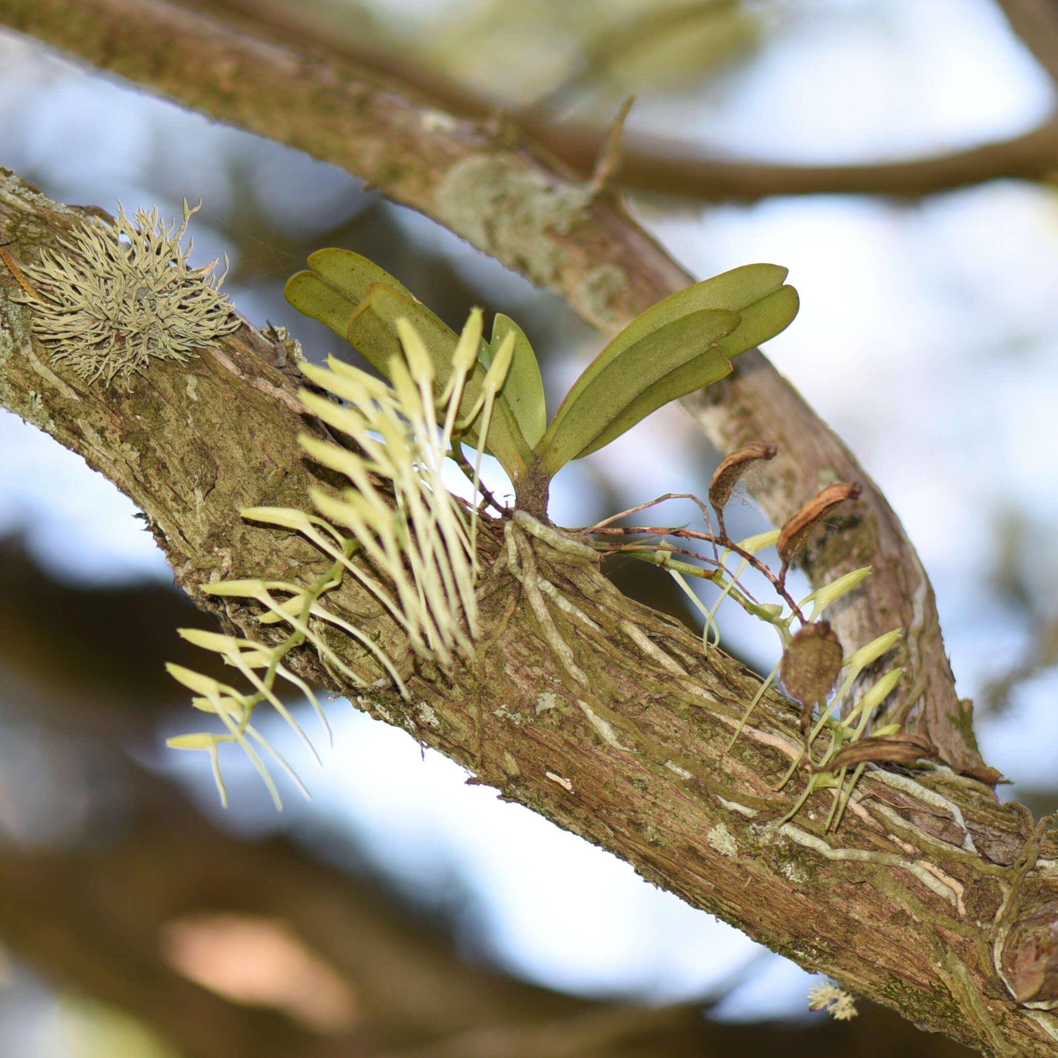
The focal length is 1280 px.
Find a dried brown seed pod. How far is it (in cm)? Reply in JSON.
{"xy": [883, 750], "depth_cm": 22.5}
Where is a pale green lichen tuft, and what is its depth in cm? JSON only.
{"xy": [126, 297], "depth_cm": 24.9}
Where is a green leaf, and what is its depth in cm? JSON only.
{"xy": [378, 338], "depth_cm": 24.7}
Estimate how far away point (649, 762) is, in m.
0.243
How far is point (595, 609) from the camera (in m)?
0.250
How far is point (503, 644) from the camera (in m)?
0.244
